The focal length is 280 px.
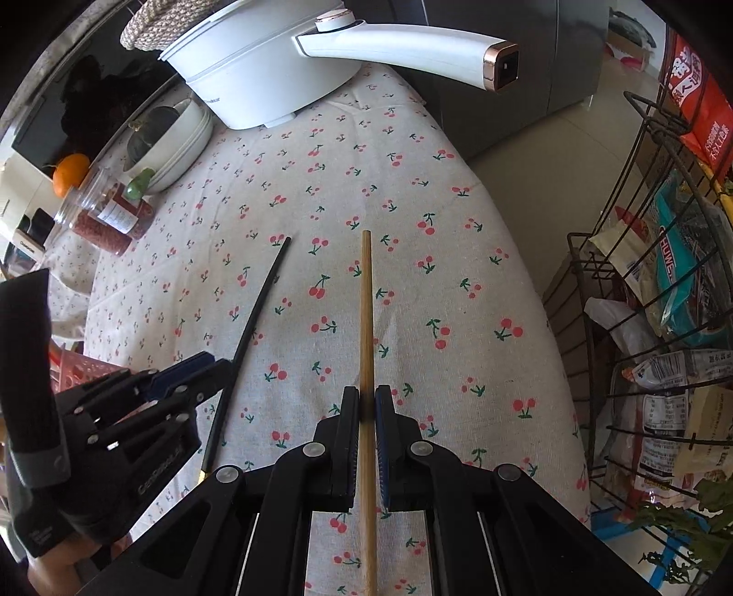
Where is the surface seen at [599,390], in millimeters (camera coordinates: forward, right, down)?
(197, 221, 65)

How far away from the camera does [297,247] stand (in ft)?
0.68

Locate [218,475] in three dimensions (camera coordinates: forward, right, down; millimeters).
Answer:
(63, -42, 43)

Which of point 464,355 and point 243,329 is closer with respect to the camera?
point 464,355

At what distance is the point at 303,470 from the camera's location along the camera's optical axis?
0.07 m

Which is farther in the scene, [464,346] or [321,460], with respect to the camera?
[464,346]

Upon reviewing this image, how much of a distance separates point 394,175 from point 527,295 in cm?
13.5

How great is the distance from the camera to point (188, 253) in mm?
249

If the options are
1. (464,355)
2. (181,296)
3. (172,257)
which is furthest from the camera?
(172,257)

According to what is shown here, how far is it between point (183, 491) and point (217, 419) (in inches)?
3.57

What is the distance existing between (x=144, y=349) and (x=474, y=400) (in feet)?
1.02

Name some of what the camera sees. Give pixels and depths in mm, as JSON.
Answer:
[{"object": "plain wooden chopstick", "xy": [367, 312], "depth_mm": 145}]

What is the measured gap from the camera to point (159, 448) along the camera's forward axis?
79mm

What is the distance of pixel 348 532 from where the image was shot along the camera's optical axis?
0.443 feet

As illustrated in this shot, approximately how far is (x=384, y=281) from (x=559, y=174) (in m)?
0.62

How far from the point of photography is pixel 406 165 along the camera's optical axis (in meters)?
0.20

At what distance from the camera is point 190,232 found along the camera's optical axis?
0.846 feet

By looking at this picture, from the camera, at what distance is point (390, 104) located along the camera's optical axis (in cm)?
23.3
